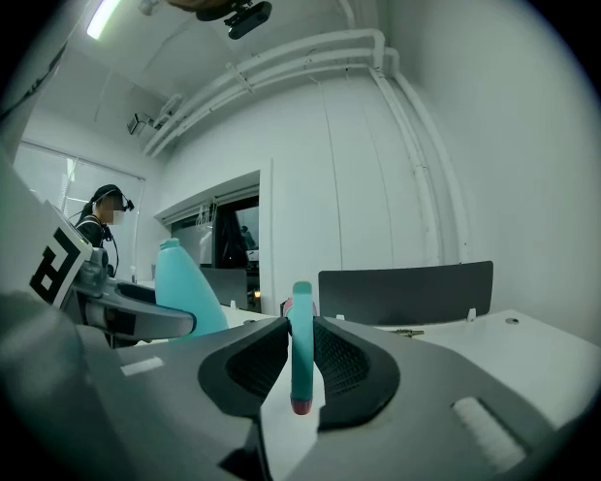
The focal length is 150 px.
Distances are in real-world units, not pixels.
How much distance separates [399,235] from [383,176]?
37.2 cm

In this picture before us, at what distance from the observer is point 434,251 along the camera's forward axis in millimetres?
580

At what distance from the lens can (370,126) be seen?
0.823 meters

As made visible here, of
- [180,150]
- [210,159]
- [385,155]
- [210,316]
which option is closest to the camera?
[210,316]

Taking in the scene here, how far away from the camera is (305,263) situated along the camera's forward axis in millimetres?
886

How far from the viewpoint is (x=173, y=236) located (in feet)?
6.017

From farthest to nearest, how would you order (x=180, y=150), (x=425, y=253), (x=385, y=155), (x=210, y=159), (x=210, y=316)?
1. (x=180, y=150)
2. (x=210, y=159)
3. (x=385, y=155)
4. (x=425, y=253)
5. (x=210, y=316)

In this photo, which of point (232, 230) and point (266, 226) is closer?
point (266, 226)

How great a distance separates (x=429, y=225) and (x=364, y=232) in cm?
35.4

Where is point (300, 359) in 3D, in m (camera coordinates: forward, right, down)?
(0.088, 0.000, 0.085)

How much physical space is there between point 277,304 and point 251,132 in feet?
4.889

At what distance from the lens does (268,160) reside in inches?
40.92

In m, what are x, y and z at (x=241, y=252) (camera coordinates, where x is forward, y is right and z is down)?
(1.540, -0.644, 0.133)

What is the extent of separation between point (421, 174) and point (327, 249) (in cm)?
69.5

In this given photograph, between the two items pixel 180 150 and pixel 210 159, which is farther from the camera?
pixel 180 150

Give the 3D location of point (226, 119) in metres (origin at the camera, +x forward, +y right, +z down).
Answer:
(1.327, -0.873, -1.422)

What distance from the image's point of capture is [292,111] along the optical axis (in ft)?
3.422

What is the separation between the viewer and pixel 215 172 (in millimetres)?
1228

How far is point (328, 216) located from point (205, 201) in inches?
52.83

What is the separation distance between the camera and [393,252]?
2.417 feet

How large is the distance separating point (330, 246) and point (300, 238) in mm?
195

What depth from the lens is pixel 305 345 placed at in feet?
0.304
